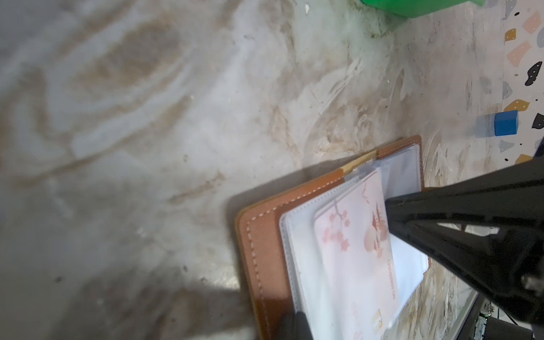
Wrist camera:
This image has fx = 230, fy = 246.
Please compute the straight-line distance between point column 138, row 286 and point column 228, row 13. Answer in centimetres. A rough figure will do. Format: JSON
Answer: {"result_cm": 8}
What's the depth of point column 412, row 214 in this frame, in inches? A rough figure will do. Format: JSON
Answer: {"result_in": 5}
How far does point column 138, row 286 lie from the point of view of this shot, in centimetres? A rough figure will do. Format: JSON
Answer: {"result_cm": 6}
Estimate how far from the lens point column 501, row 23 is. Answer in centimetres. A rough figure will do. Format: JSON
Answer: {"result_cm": 42}
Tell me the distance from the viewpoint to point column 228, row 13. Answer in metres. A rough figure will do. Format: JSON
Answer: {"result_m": 0.08}
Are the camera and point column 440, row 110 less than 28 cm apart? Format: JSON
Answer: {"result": true}
